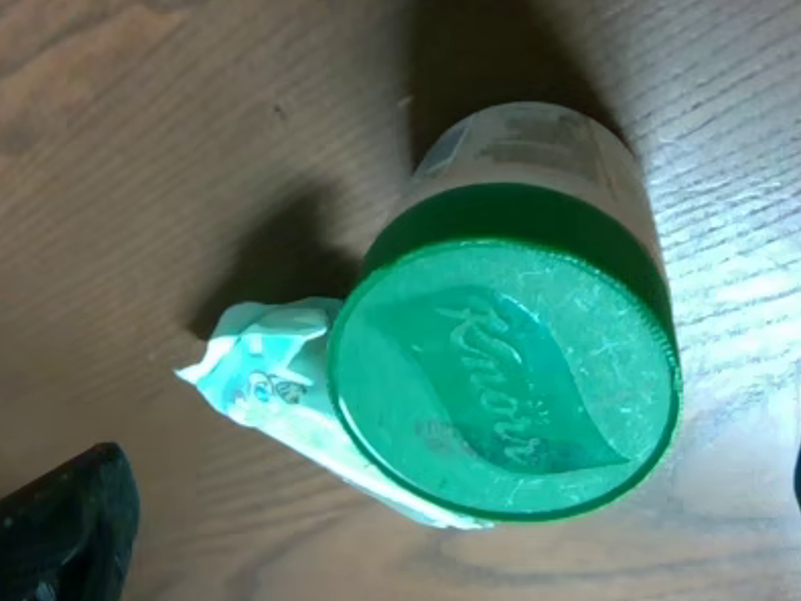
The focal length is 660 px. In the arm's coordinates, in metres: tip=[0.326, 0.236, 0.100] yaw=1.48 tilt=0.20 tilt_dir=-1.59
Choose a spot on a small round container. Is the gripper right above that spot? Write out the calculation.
Small round container: pixel (507, 372)
Going straight down, the gripper lands at: (477, 388)
Offset right in the image ≈ 0.006 m
Offset up in the image ≈ 0.004 m
Image right, in the arm's axes = (cos(yaw), sin(yaw)) = (cos(1.48), sin(1.48)) = (0.091, 0.996)
Image up, in the arm's axes = (-sin(yaw), cos(yaw)) = (-0.996, 0.091)
Move = offset right · image right + offset up · image up = 0.006 · (0.091, 0.996) + 0.004 · (-0.996, 0.091) = (-0.003, 0.006) m
New position = tip + move = (0.326, 0.236) + (-0.003, 0.006) = (0.323, 0.242) m
Length of the move = √((-0.003)² + 0.006²) = 0.007 m
Lined up (within 0.02 m)? 0.007 < 0.02, so yes
